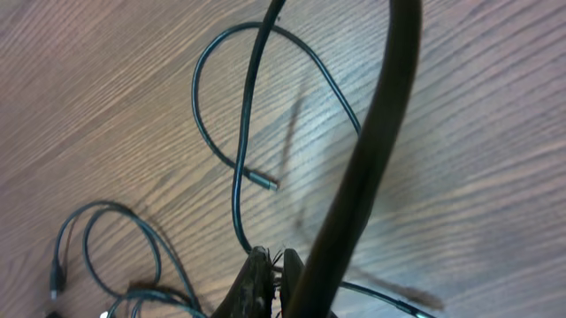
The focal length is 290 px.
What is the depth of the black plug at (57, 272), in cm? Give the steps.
Real size ≈ 3.9 cm
Edge pixels: (57, 261), (57, 293)
Apparent size = 293 − 261 = 32 px
Depth = focal length × real size / apparent size = 290 × 3.9 / 32 = 35.3 cm
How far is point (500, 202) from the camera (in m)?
0.218
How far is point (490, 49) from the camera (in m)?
0.211
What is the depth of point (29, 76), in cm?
33.1
